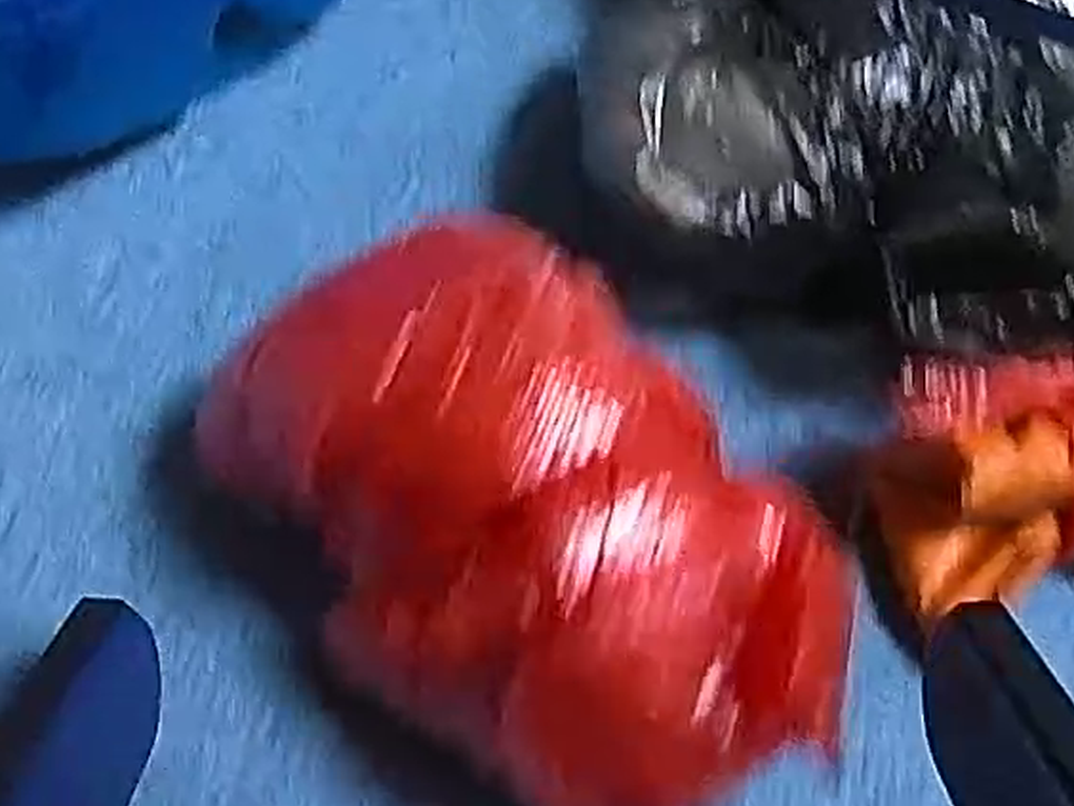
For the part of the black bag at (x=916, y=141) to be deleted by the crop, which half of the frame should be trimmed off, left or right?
Right.
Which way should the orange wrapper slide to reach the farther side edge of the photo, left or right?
Left.
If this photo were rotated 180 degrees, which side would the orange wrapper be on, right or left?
Left.
